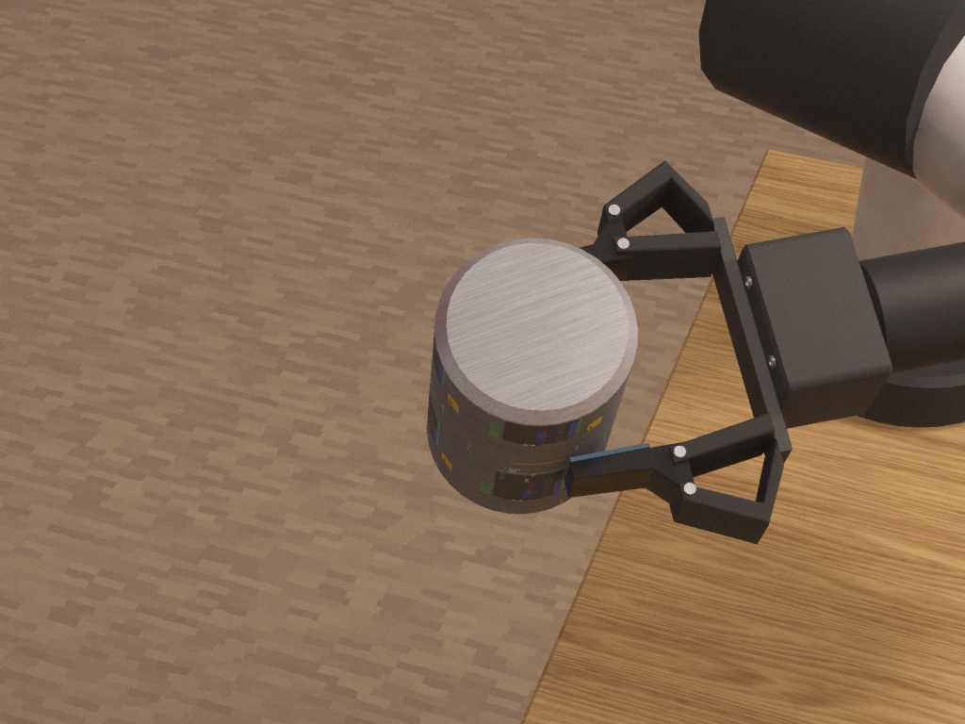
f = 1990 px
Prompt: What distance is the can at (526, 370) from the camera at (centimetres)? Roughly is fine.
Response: I'd say 71 centimeters.

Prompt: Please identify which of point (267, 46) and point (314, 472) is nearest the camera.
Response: Looks like point (314, 472).

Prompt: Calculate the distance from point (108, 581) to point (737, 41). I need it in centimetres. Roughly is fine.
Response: It comes to 142 centimeters.

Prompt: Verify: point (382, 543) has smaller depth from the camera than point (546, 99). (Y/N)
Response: Y

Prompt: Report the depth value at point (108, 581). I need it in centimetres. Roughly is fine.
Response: Somewhere near 211 centimeters.

